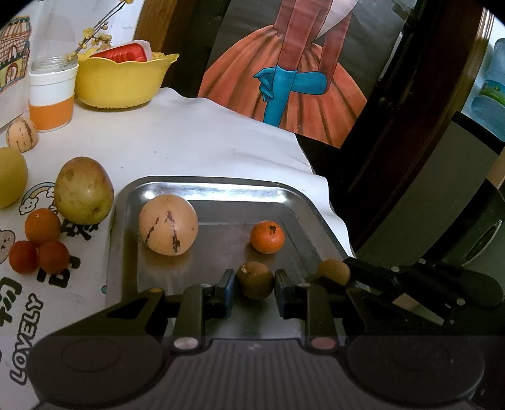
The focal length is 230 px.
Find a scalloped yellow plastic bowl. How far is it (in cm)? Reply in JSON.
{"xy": [123, 82], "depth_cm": 27.2}
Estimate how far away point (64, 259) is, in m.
0.116
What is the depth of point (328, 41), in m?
0.578
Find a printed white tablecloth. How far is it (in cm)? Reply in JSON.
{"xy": [196, 136], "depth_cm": 34.0}
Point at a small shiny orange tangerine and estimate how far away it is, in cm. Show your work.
Pixel: (267, 237)
Endpoints: (249, 237), (285, 237)
Span in pixels = 285 − 249 = 36 px
Physical span ≈ 3.0 cm
Distance from the camera = focal length × physical span / span in pixels = 230 × 3.0 / 36 = 19.2 cm
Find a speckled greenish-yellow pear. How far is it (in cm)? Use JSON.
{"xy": [84, 191], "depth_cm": 13.1}
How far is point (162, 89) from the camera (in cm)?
43.8
